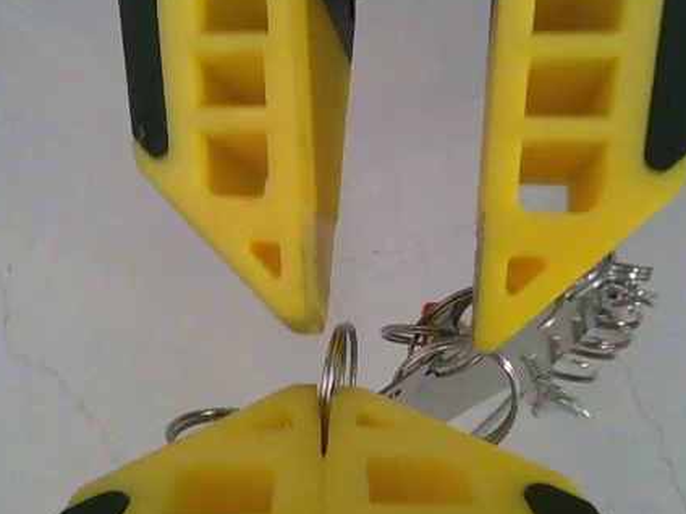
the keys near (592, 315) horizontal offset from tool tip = Right: 12 centimetres
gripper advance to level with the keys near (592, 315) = 17 centimetres
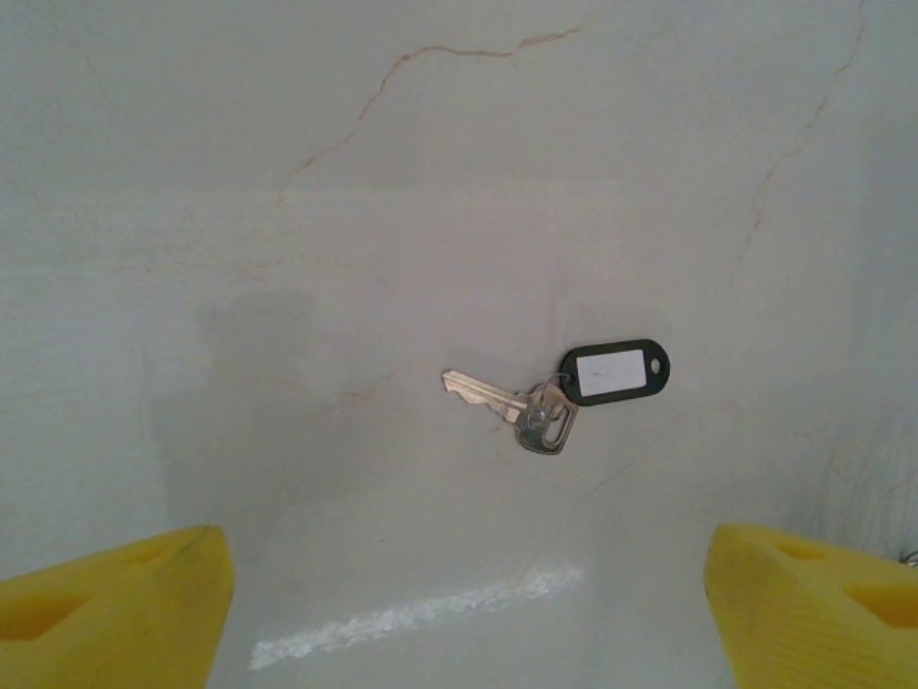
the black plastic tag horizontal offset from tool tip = Right: 4 centimetres
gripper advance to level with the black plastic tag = 11 centimetres
